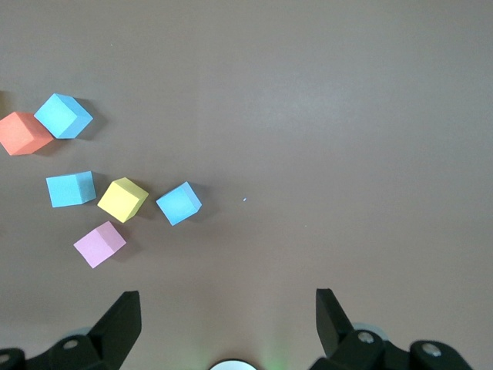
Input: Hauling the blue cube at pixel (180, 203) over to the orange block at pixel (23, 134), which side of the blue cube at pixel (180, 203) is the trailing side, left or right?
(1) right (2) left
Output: 1
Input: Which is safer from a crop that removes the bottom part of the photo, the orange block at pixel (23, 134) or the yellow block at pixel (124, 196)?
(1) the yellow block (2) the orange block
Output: 2
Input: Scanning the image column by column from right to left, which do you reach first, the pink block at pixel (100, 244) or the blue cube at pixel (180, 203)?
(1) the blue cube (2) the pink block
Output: 1
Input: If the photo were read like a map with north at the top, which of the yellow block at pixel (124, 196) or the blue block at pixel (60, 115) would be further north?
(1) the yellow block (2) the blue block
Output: 2
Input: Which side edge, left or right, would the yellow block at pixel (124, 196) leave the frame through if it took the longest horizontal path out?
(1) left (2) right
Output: 2
